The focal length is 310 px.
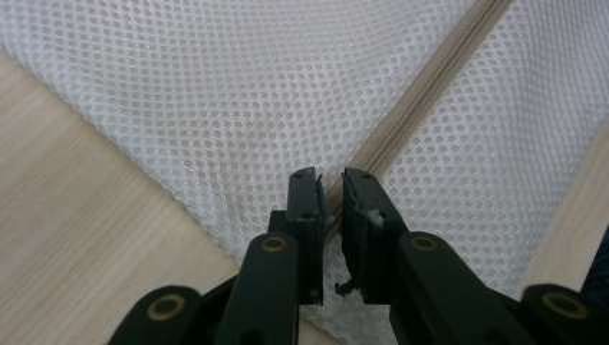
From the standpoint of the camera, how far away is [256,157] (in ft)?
0.40

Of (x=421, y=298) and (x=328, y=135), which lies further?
(x=328, y=135)

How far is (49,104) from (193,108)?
68 mm

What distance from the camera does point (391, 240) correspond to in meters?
0.07

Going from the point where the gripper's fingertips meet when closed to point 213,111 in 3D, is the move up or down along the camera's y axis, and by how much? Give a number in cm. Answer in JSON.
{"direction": "up", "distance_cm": 3.2}

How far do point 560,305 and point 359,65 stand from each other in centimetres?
10.6

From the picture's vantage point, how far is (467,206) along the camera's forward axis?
115 mm

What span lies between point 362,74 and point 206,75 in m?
0.07

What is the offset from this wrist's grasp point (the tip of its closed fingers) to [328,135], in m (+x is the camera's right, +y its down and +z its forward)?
(0.000, -0.022, 0.007)

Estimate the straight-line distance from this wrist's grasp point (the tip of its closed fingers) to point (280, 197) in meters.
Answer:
0.02

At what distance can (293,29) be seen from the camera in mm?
145

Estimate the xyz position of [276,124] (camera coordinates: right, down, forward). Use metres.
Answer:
(-0.011, -0.019, 0.125)

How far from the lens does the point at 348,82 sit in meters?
0.13

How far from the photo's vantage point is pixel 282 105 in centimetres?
12.7

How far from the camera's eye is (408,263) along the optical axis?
0.207ft

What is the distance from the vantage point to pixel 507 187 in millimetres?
119

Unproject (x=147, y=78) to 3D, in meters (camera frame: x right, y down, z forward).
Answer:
(-0.063, -0.038, 0.125)

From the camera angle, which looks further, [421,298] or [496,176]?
[496,176]

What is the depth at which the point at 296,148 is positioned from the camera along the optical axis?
4.74 inches

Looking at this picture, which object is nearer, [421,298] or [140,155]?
[421,298]

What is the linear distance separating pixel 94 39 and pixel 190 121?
5.2 centimetres

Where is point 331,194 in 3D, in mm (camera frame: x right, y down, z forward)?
(10, 8, 114)

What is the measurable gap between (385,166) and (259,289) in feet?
0.26

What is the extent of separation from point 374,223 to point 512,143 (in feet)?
0.29

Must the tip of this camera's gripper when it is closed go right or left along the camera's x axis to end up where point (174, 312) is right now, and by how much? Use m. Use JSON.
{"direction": "left", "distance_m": 0.032}
